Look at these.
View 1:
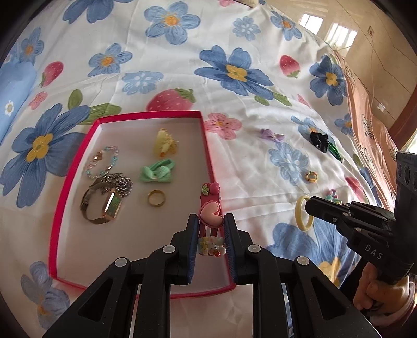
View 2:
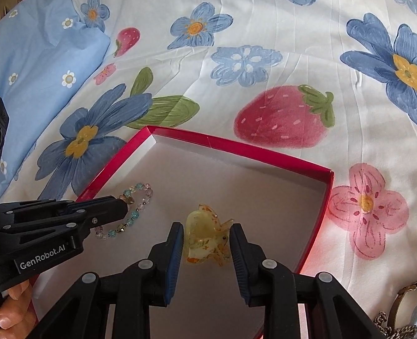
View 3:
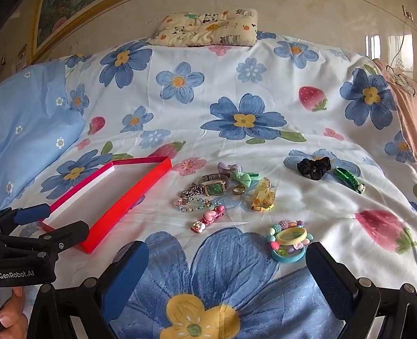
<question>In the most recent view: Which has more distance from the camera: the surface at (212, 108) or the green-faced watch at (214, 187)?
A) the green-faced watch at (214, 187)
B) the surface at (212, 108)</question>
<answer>B</answer>
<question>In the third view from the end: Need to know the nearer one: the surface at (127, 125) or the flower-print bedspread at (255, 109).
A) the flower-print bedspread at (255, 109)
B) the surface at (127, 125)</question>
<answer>B</answer>
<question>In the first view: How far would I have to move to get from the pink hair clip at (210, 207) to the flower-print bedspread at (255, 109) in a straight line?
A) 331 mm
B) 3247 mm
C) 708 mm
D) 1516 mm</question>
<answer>A</answer>
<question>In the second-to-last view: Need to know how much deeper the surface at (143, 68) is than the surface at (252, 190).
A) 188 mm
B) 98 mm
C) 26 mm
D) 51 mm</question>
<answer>A</answer>
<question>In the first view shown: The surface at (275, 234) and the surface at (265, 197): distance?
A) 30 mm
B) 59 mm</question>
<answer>B</answer>
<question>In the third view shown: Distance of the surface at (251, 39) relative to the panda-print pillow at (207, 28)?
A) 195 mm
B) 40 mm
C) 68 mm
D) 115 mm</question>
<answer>A</answer>
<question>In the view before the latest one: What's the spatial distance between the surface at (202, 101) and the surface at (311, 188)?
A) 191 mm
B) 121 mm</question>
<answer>A</answer>
